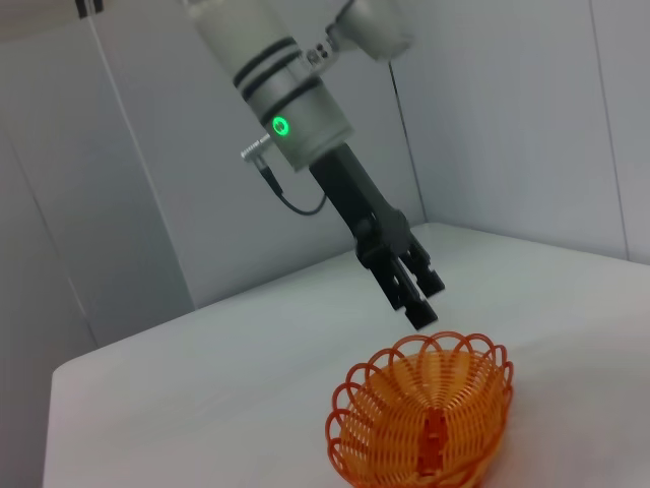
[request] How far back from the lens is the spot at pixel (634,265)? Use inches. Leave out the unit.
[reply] 24.6
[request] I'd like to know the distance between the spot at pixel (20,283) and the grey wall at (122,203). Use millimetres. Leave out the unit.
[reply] 209
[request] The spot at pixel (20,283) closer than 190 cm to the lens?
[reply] yes
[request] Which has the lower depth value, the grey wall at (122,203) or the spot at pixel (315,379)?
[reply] spot at pixel (315,379)
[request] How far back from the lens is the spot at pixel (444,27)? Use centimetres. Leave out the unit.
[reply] 77.7
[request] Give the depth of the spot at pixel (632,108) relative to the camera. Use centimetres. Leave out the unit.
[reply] 56.6
